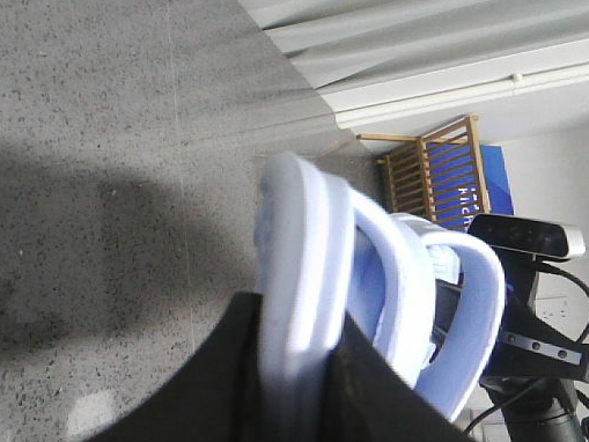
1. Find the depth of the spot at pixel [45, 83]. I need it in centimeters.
34.2
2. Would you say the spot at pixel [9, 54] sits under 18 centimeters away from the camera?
No.
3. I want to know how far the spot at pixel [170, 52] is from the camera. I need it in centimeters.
51.3
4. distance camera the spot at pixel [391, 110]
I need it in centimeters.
124.3
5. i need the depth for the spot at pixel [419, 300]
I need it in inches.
6.1
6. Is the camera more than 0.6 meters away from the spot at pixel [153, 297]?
No.
